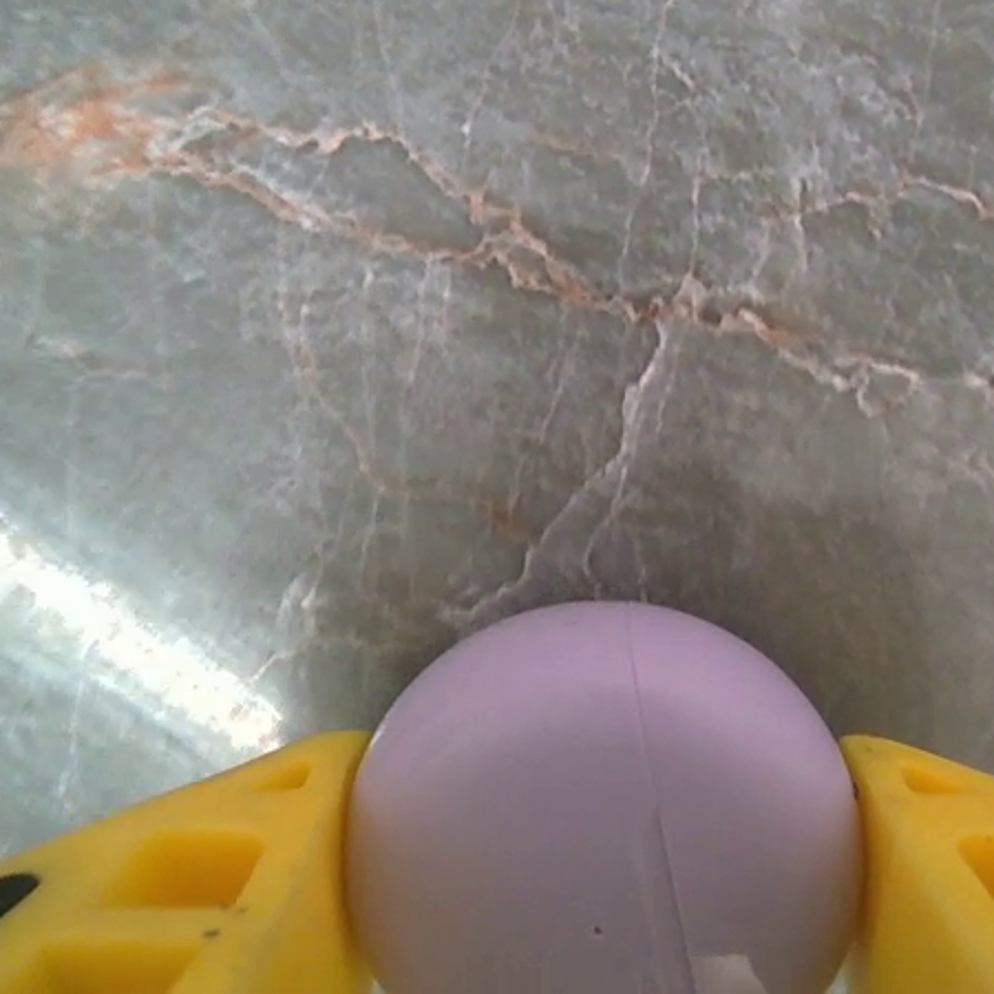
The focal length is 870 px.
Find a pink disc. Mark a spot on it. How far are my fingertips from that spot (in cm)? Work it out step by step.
Where the fingertips would meet: pixel (615, 781), depth ≈ 9.3 cm
Pink disc: pixel (606, 805), depth ≈ 7.3 cm
Forward = object depth − fingertip depth = 7.3 − 9.3 = -2.0 cm
Right of the fingertips ≈ -0.1 cm
Down from the fingertips ≈ -0.6 cm
Total distance = √(forward² + right² + down²) = √((-2.0)² + (-0.1)² + (-0.6)²) = 2.1 cm
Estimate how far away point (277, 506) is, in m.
0.092
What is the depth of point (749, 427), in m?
0.091
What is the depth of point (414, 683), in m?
0.082
